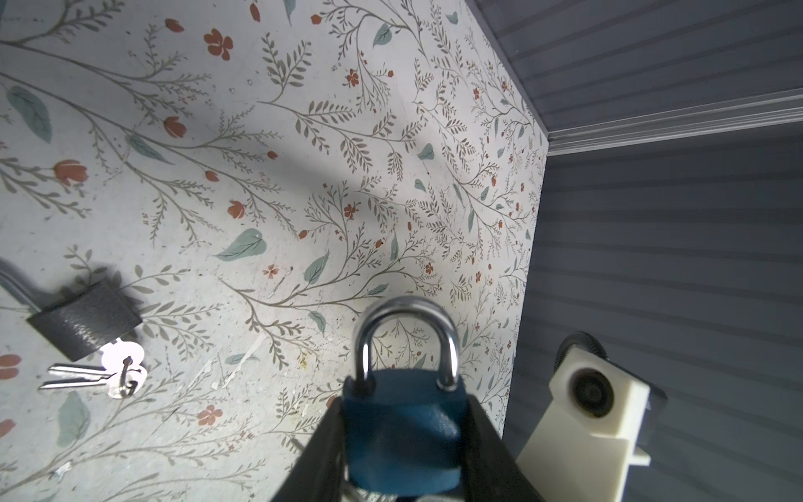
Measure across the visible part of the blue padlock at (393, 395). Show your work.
True size ≈ 3.6 cm
Edges: (343, 395), (466, 395)
Size in the image = 466 - 343 = 123 px
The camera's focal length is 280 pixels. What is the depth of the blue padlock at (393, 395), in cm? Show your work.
Distance from the camera = focal length · true size / size in the image = 280 · 3.6 / 123 = 8.2 cm
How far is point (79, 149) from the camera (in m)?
0.146
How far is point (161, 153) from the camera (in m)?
0.169
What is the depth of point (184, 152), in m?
0.177
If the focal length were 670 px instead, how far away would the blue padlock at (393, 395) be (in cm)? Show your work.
Distance from the camera = focal length · true size / size in the image = 670 · 3.6 / 123 = 19.6 cm
